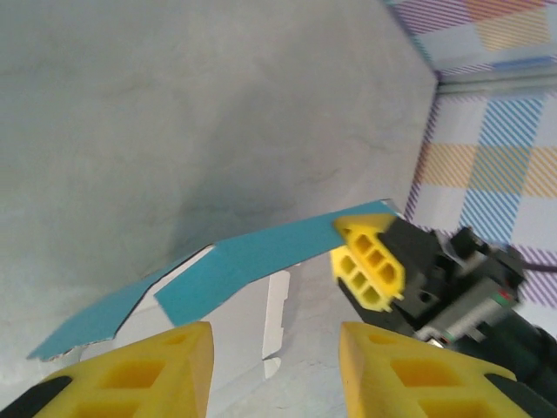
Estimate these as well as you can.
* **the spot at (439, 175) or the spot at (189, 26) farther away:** the spot at (439, 175)
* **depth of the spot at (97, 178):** 258 mm
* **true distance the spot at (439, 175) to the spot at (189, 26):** 586 mm
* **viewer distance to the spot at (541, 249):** 563 mm
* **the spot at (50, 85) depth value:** 228 mm
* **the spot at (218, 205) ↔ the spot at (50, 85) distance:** 169 mm
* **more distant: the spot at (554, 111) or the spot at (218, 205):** the spot at (554, 111)
